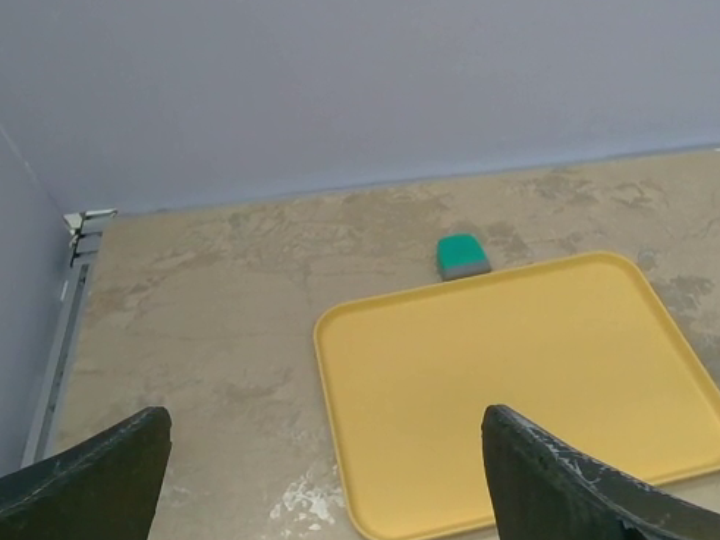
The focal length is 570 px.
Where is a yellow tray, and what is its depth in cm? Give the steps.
Location: (525, 385)
Edge pixels: (331, 435), (690, 349)
Size in the image = sqrt((690 - 331)^2 + (435 - 349)^2) = 369 px
Actual size: about 31.0 cm
Distance = focal length * actual size / size in the image = 570 * 31.0 / 369 = 47.9 cm
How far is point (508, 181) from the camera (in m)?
0.628
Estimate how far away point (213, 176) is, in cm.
63.6
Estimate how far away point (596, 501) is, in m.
0.084
